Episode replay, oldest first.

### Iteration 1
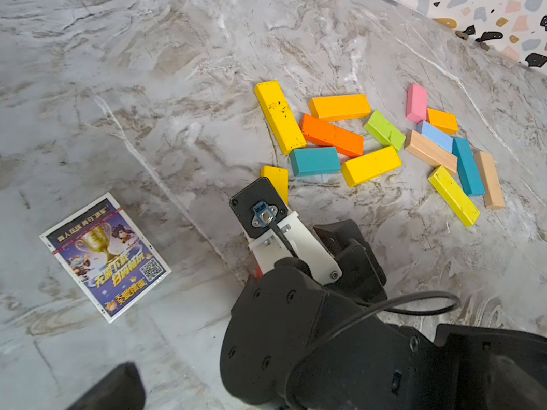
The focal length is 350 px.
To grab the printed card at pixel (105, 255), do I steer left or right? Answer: Left, no doubt.

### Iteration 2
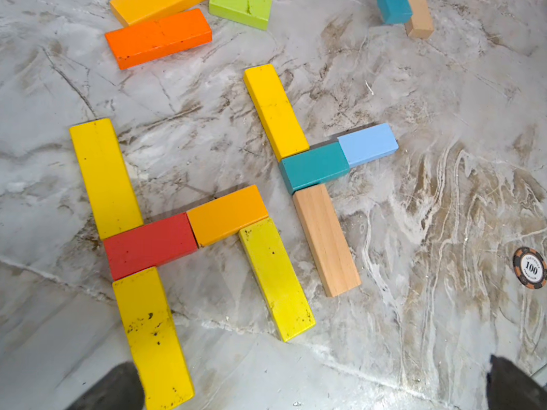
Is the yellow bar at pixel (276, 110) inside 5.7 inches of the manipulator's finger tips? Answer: Nope
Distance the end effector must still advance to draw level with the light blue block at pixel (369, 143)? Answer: Approximately 10.2 inches.

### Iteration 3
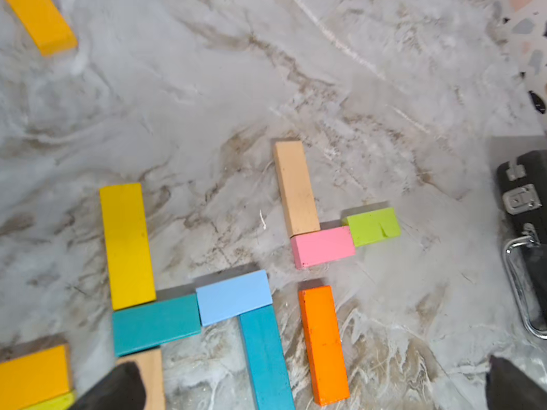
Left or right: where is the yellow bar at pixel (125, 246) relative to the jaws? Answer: Should be left.
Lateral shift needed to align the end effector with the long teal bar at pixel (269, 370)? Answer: 1.4 inches left, approximately.
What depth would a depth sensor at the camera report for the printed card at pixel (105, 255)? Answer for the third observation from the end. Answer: I'd estimate 11.6 inches.
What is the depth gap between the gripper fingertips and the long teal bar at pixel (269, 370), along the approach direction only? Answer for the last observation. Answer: The long teal bar at pixel (269, 370) is 5.0 inches ahead.
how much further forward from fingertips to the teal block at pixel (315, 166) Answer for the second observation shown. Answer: Approx. 8.9 inches.
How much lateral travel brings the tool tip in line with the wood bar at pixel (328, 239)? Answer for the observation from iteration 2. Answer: For the wood bar at pixel (328, 239): 0.5 inches right.
